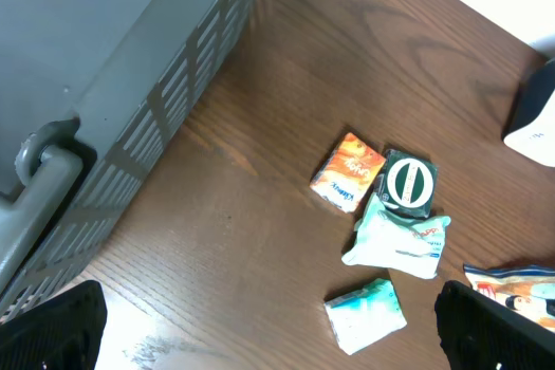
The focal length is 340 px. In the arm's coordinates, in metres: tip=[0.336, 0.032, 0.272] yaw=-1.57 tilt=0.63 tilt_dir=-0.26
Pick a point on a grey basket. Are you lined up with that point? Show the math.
Grey basket: at (3, 271)
Spot straight below the gripper: (216, 250)
Error right in the image ≈ -0.070 m
Error up in the image ≈ 0.008 m, ignoring height (the point only appears below the landing spot because of the viewpoint)
Image right, in the arm's axes = (cos(yaw), sin(yaw)) = (cos(-1.57), sin(-1.57)) = (0.001, -1.000)
Image up, in the arm's axes = (-sin(yaw), cos(yaw)) = (1.000, 0.001)
Move = error right × image right + error up × image up = -0.070 × (0.001, -1.000) + 0.008 × (1.000, 0.001) = (0.008, 0.070) m
New position = tip + move = (0.336, 0.032) + (0.008, 0.070) = (0.344, 0.102) m
Length of the move = √(0.008² + 0.070²) = 0.070 m
Lined up (within 0.02 m)? 0.070 ≥ 0.02, so no
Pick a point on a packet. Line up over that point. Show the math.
Packet: at (400, 242)
Spot straight below the gripper: (216, 250)
Error right in the image ≈ 0.191 m
Error up in the image ≈ 0.011 m
Image right, in the arm's axes = (cos(yaw), sin(yaw)) = (cos(-1.57), sin(-1.57)) = (0.001, -1.000)
Image up, in the arm's axes = (-sin(yaw), cos(yaw)) = (1.000, 0.001)
Move = error right × image right + error up × image up = 0.191 × (0.001, -1.000) + 0.011 × (1.000, 0.001) = (0.011, -0.191) m
New position = tip + move = (0.336, 0.032) + (0.011, -0.191) = (0.347, -0.159) m
Length of the move = √(0.011² + (-0.191)²) = 0.191 m
Lined up before moving (within 0.02 m)? 0.191 ≥ 0.02, so no
